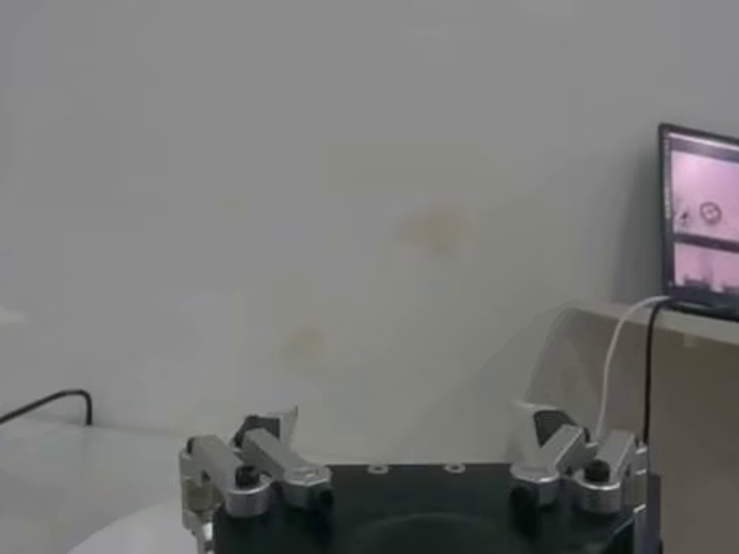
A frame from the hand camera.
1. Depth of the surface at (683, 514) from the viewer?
19.7 in.
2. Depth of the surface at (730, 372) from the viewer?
18.2 in.
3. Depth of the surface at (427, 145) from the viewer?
27.9 in.
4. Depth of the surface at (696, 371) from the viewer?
18.9 in.
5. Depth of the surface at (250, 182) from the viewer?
27.4 in.
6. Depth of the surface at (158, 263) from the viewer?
27.2 in.
